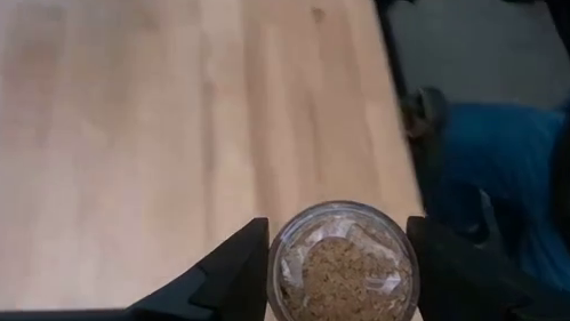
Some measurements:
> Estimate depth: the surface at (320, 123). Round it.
~42 cm
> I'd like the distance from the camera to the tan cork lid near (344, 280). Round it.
~8 cm
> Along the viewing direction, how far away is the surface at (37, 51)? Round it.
~38 cm
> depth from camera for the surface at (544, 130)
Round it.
~66 cm
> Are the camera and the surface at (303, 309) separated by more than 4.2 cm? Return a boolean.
True
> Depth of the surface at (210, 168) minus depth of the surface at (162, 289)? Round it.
~31 cm
